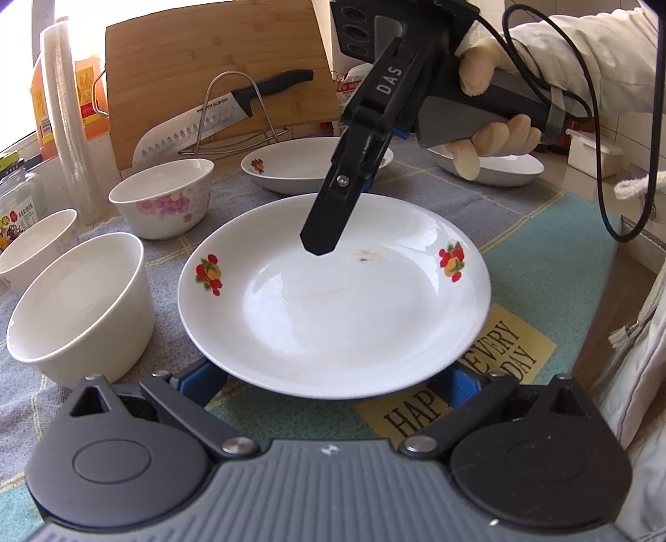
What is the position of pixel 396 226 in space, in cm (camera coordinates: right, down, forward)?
(4.8, -3.9, 22.0)

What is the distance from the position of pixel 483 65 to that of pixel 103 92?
49.9 cm

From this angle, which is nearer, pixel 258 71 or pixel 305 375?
pixel 305 375

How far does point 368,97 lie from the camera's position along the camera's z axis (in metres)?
0.108

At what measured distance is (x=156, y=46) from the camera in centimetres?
30.3

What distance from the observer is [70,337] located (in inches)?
6.07

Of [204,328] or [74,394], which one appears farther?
[204,328]

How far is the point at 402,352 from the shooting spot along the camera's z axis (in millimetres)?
147

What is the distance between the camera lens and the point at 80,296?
16.6cm

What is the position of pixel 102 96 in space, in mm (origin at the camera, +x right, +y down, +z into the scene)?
(-351, -282, 317)

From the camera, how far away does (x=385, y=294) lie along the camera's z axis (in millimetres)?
183

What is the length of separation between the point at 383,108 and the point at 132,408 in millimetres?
143

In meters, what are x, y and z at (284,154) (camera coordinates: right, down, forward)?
(-0.064, -0.171, 0.399)

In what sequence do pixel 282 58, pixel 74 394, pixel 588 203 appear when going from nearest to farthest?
pixel 74 394
pixel 588 203
pixel 282 58

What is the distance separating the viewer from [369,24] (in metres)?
0.151

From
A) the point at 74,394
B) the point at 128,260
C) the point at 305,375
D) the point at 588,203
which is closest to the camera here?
the point at 74,394

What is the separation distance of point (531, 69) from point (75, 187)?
0.514 meters

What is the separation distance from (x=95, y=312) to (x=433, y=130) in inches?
10.23

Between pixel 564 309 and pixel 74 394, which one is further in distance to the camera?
pixel 564 309

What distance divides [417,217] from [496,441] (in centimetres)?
17.7

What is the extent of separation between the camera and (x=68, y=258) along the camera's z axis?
6.33 inches

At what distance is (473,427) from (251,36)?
0.538m

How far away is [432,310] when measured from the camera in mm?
168
